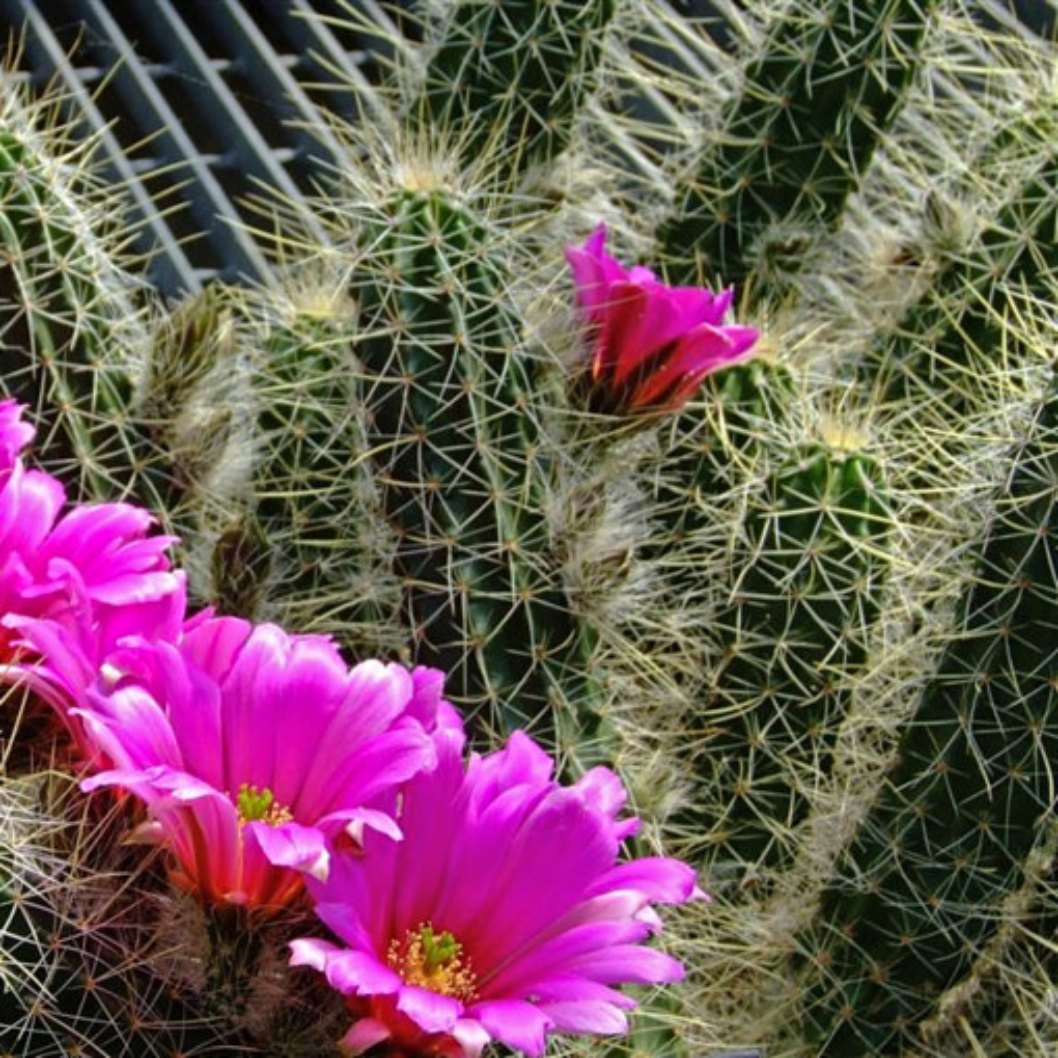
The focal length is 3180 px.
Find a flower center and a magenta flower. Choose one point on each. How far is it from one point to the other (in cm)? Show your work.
Flower center: pixel (434, 963), depth ≈ 68.6 cm
Magenta flower: pixel (254, 747), depth ≈ 68.7 cm
Difference in the image plane ≈ 6.1 cm
Depth difference = 68.7 - 68.6 = 0.1 cm
Total distance = sqrt(difference in the image plane^2 + depth difference^2) = sqrt(6.1^2 + 0.1^2) = 6.1 cm
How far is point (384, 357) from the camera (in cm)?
87.7
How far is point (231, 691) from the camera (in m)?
0.688
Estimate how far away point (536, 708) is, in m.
0.871
